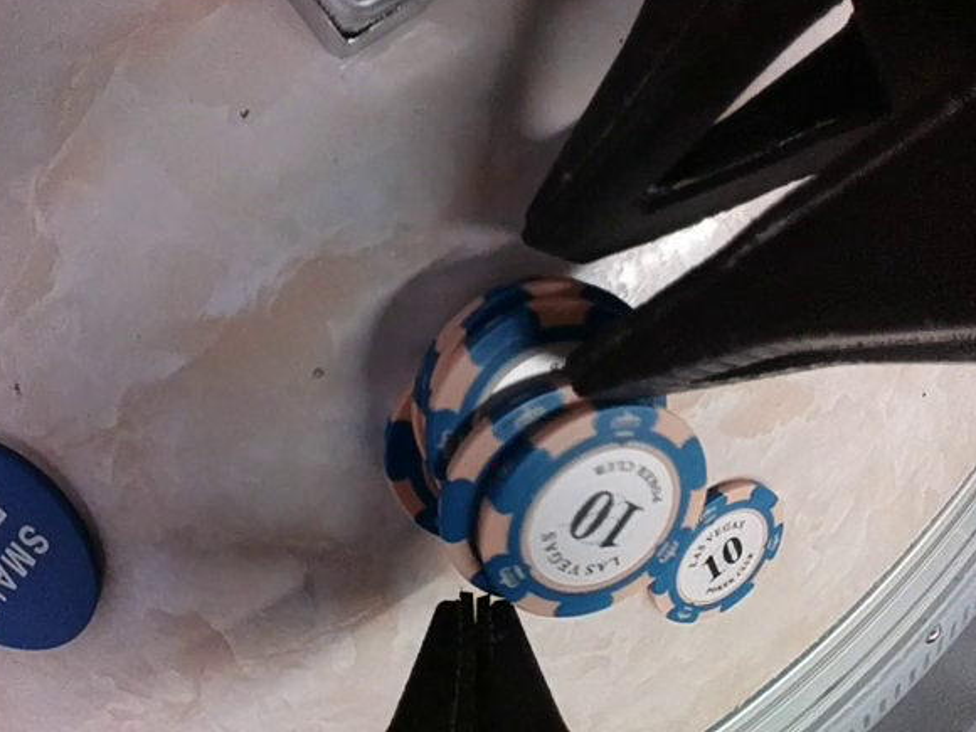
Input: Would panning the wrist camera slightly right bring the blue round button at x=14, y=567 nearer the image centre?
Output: no
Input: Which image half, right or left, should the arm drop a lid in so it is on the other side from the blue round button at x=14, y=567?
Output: right
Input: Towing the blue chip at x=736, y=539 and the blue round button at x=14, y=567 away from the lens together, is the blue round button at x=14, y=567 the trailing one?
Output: yes
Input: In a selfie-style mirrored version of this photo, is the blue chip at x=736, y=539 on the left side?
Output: yes
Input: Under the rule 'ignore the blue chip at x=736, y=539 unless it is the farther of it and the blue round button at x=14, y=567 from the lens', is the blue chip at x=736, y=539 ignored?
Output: no
